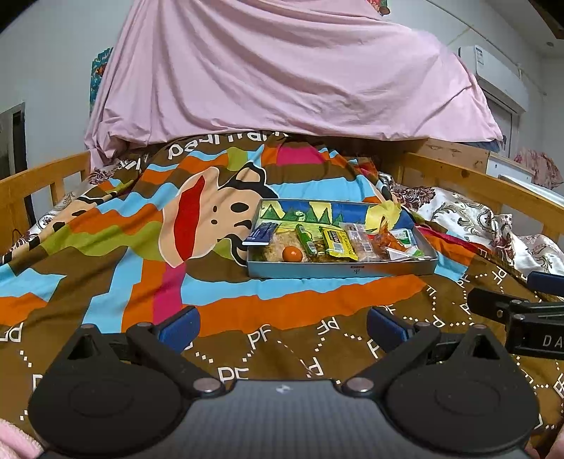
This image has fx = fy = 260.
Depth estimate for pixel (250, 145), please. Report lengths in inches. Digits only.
28.8
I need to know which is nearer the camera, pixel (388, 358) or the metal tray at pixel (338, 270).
pixel (388, 358)
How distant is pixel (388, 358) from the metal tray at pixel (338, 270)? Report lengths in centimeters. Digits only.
35.8
